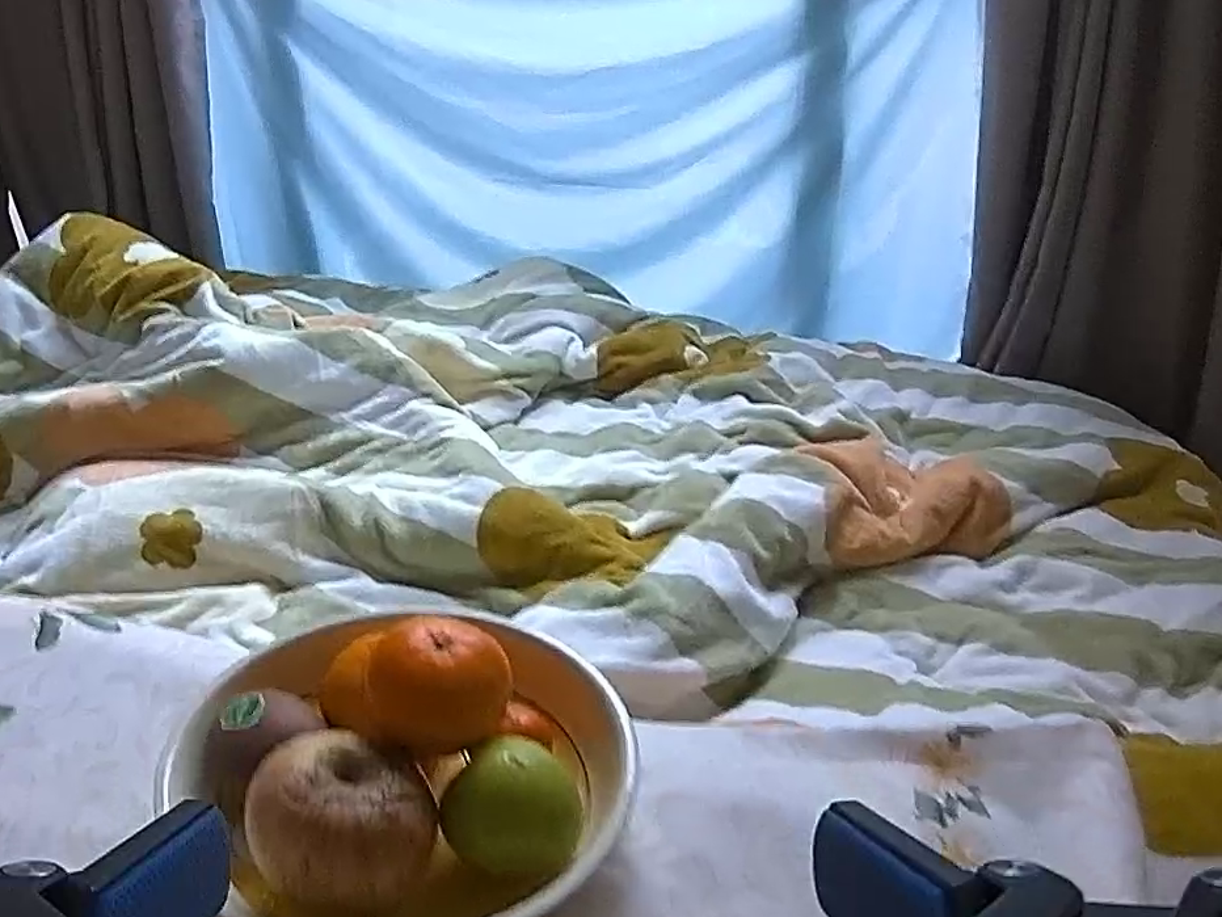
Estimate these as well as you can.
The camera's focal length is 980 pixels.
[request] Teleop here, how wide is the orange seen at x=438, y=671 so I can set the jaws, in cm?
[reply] It measures about 5.4 cm.
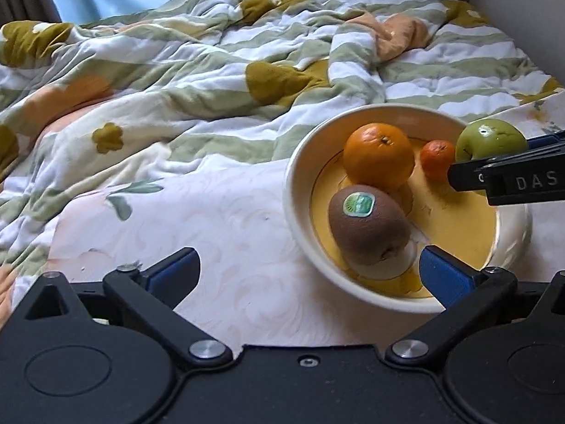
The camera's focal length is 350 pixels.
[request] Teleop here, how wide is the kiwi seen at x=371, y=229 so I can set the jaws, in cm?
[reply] It measures about 4.8 cm.
